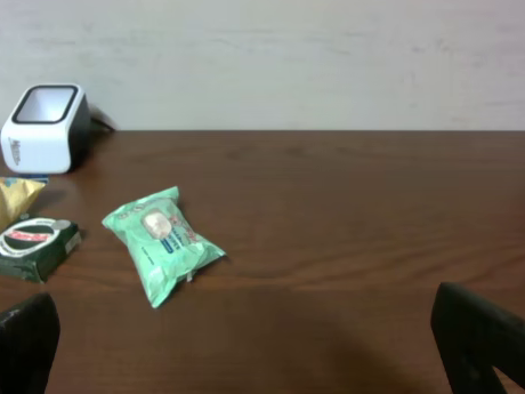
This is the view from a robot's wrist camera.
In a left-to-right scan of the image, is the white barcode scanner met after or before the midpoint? Before
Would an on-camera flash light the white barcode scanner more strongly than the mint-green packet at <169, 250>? No
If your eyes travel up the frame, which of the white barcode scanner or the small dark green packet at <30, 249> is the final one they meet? The white barcode scanner
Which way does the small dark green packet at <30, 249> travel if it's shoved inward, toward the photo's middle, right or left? Right
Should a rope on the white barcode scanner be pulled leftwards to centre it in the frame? No
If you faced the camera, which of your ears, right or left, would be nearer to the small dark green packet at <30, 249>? Right
